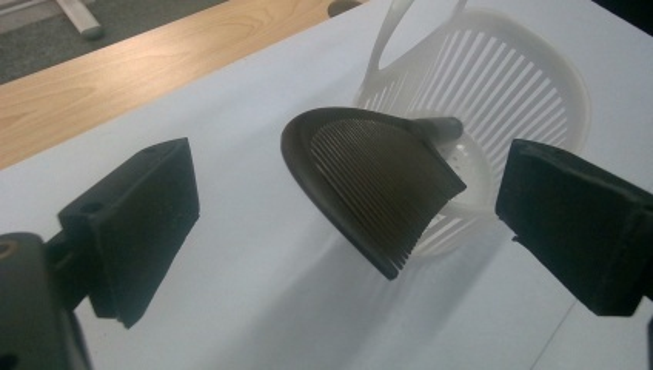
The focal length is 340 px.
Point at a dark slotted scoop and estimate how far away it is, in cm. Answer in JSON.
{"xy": [370, 185], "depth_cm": 9.3}
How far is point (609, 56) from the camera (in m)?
0.347
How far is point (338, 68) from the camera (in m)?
0.291
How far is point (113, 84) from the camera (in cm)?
27.8
